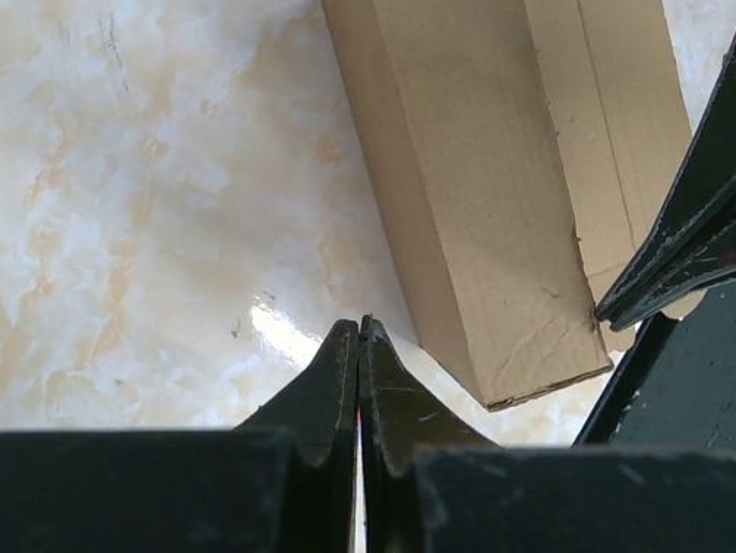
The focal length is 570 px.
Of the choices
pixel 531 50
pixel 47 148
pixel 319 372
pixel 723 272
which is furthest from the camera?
pixel 47 148

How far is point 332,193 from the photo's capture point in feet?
0.90

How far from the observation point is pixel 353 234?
10.95 inches

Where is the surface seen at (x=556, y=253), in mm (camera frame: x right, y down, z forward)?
(66, -8, 202)

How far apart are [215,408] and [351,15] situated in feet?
0.59

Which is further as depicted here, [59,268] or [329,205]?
[329,205]

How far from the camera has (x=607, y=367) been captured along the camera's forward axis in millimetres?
211

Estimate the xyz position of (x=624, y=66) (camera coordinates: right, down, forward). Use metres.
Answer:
(0.144, -0.118, 0.320)

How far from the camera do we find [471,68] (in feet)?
0.62

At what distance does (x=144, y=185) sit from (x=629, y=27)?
27.5 centimetres

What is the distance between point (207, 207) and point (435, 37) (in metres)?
0.13

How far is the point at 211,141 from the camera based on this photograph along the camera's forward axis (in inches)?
9.98

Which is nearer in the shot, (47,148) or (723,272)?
(723,272)

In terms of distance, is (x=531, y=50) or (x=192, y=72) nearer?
(x=531, y=50)

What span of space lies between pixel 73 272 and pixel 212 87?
0.332 feet

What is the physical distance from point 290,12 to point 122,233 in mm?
126

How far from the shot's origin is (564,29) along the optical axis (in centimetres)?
30.6

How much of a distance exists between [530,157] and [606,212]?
150mm

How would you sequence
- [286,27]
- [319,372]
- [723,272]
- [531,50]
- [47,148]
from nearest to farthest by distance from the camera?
[319,372]
[723,272]
[531,50]
[47,148]
[286,27]

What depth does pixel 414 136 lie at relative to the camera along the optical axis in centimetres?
18.9

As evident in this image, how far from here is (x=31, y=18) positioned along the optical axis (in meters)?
0.23

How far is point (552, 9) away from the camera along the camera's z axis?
0.993 ft

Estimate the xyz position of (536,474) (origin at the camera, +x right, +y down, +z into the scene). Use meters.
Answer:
(0.010, 0.011, 0.033)
